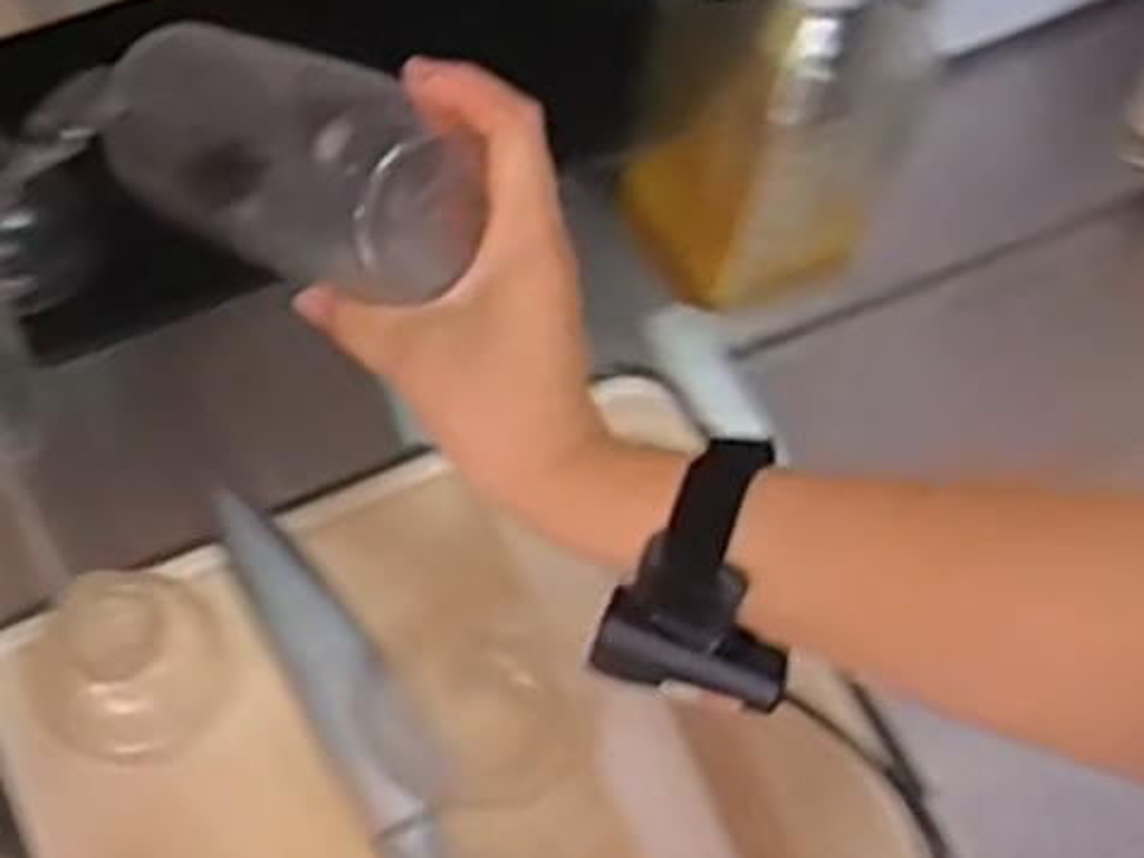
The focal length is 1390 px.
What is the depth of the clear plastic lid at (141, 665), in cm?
60.6
